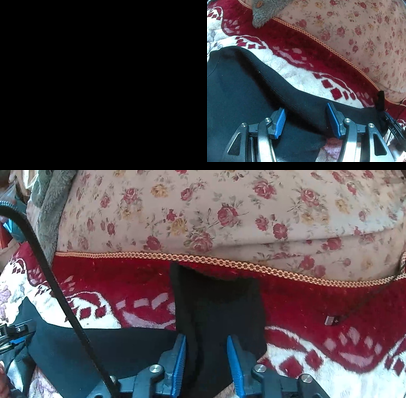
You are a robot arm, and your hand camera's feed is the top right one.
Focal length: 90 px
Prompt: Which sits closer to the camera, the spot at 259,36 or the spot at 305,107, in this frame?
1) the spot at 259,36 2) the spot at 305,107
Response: 2) the spot at 305,107

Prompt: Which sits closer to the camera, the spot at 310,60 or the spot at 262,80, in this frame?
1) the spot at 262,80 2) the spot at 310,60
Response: 1) the spot at 262,80

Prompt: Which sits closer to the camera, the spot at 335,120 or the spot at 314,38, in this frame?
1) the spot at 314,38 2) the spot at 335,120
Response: 2) the spot at 335,120

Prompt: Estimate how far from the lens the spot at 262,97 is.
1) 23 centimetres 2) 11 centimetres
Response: 2) 11 centimetres

